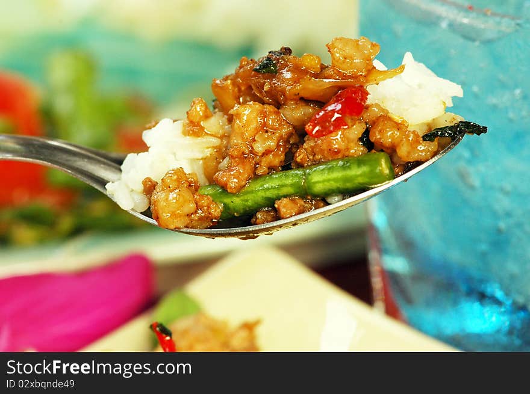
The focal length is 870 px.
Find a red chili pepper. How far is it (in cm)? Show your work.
Pixel: (338, 112)
Edge pixels: (308, 134), (365, 89)
Size in pixels = √((365 − 308)² + (134 − 89)²) = 73 px
True size ≈ 1.3 cm
Distance from the camera = focal length × true size / size in pixels = 870 × 1.3 / 73 = 15.5 cm
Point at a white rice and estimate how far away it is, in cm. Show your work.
Pixel: (159, 162)
Edge pixels: (110, 196), (212, 136)
Size in pixels = √((212 − 110)² + (196 − 136)²) = 118 px
True size ≈ 2.2 cm
Distance from the camera = focal length × true size / size in pixels = 870 × 2.2 / 118 = 16.2 cm
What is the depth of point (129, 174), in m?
0.165
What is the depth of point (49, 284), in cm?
23.6
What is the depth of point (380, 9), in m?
0.195
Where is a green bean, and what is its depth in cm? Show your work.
Pixel: (303, 183)
Edge pixels: (199, 192), (392, 166)
Size in pixels = √((392 − 199)² + (192 − 166)²) = 195 px
True size ≈ 3.4 cm
Distance from the camera = focal length × true size / size in pixels = 870 × 3.4 / 195 = 15.2 cm
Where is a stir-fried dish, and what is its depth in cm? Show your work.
Pixel: (291, 136)
Edge pixels: (110, 190), (459, 88)
Size in pixels = √((459 − 110)² + (190 − 88)²) = 364 px
True size ≈ 6.5 cm
Distance from the camera = focal length × true size / size in pixels = 870 × 6.5 / 364 = 15.5 cm
